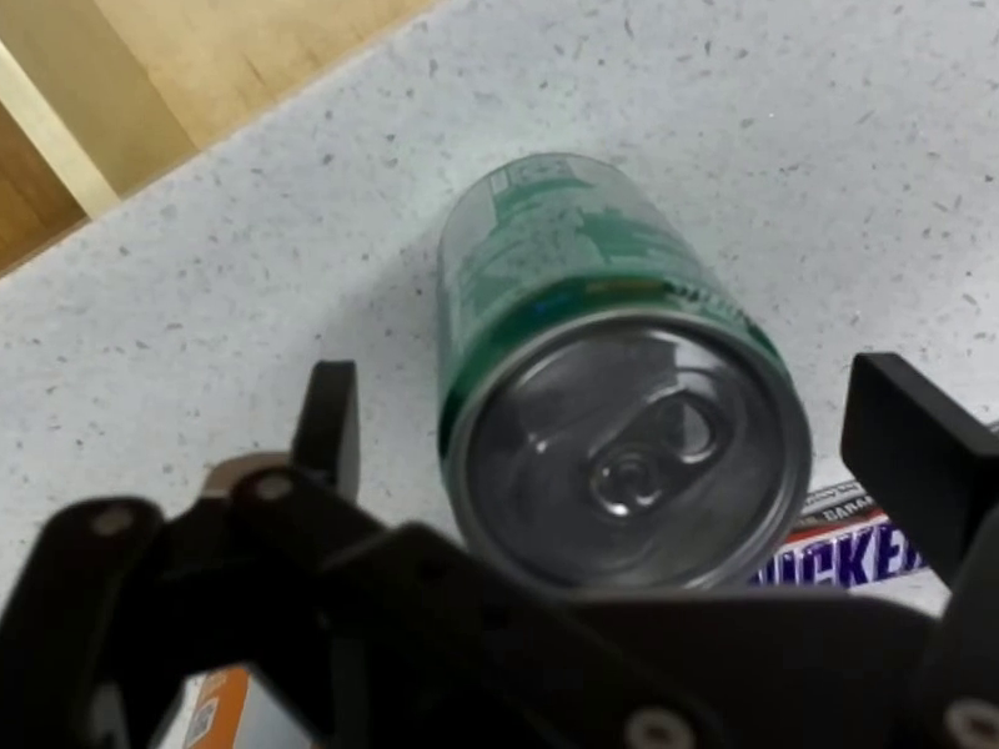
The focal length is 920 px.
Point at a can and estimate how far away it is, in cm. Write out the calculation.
Pixel: (626, 441)
Edge pixels: (439, 372), (786, 370)
Apparent size = sqrt((786 - 439)**2 + (372 - 370)**2) = 347 px
Actual size ~ 5.2 cm
Depth = focal length * actual size / apparent size = 920 * 5.2 / 347 = 13.8 cm
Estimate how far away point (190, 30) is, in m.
0.357
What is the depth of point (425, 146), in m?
0.219
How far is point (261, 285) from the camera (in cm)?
23.0
